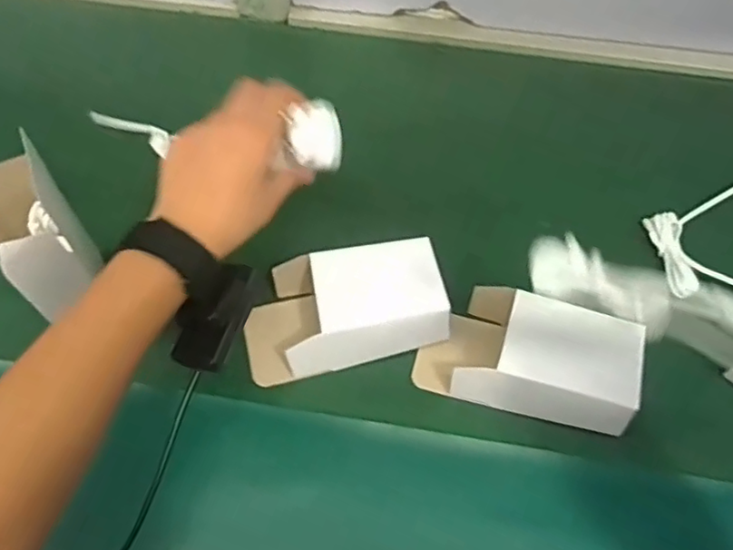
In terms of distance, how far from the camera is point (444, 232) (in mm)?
836

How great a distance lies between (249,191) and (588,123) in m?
0.517

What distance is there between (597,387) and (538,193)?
438 millimetres

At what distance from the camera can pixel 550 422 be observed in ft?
1.370

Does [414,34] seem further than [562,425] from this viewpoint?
Yes

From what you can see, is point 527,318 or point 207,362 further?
point 527,318

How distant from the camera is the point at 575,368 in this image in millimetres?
404

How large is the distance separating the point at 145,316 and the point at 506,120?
580mm

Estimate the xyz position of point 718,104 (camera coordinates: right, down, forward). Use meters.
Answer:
(0.378, -0.183, 0.664)

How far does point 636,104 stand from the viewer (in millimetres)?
715

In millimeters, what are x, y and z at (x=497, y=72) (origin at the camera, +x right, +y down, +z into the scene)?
(162, -251, 763)

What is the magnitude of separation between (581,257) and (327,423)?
217 millimetres

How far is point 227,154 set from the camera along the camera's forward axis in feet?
1.238

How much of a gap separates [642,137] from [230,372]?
54.8cm

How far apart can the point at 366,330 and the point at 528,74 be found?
487 mm

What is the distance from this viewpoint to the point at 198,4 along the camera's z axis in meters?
0.653

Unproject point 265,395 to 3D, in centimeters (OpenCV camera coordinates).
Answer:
(-7.7, 9.1, 46.9)

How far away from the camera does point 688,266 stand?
0.469 meters

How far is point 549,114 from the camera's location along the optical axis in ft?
2.504

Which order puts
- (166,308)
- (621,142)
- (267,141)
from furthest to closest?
(621,142), (267,141), (166,308)

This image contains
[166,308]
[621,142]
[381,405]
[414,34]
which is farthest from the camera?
[621,142]

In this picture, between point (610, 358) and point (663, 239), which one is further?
point (663, 239)

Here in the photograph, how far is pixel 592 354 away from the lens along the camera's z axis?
1.336 feet
